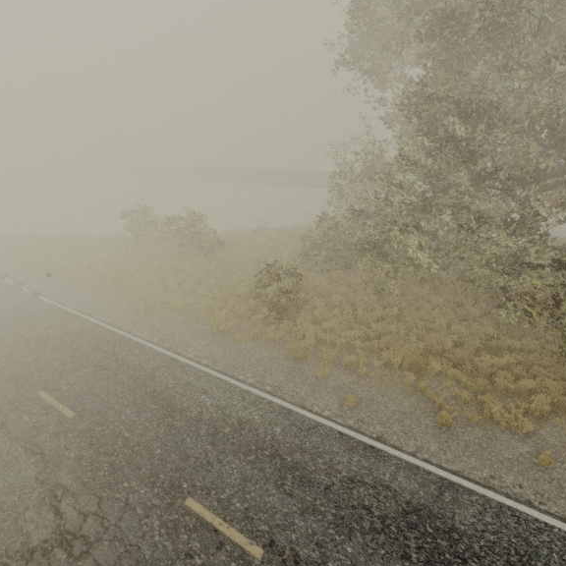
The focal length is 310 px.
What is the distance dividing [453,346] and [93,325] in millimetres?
15749

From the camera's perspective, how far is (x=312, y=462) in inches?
332

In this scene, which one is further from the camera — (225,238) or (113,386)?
(225,238)

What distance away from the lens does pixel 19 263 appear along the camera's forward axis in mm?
22667

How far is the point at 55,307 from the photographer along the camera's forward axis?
16585 millimetres

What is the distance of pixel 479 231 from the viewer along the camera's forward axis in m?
10.4

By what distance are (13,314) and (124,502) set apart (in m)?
13.4

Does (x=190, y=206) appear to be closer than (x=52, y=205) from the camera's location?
Yes

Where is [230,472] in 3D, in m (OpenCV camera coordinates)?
(-1.38, 4.95, 8.33)

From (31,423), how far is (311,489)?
9111 mm

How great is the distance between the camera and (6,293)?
721 inches

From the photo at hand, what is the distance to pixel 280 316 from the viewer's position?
14.1 m

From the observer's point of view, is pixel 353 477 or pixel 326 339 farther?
pixel 326 339

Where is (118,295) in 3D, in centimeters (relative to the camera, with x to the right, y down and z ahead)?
(-921, 66, 1752)

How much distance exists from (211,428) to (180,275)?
35.4 feet

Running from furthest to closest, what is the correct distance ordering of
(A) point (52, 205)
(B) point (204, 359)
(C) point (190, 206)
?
(A) point (52, 205)
(C) point (190, 206)
(B) point (204, 359)

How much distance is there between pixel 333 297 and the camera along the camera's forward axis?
15118 millimetres

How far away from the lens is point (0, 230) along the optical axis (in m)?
32.0

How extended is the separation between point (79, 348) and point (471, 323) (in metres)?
16.4

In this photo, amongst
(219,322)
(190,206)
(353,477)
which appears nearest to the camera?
(353,477)

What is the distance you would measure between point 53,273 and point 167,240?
761 cm
